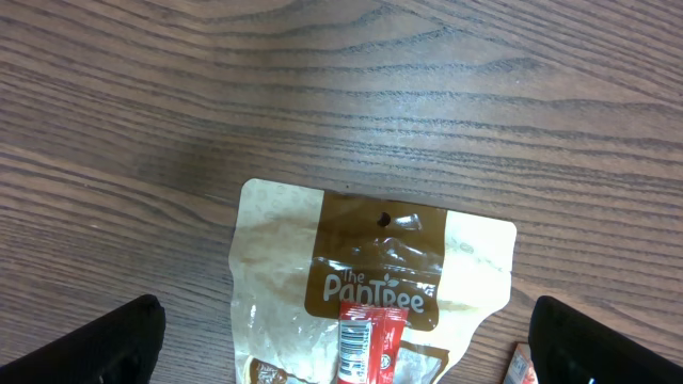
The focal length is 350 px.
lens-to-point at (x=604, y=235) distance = 8.1 in
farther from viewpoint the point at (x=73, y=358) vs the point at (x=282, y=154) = The point at (x=282, y=154)
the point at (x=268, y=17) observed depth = 6.7 in
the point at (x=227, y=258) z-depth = 7.7 in
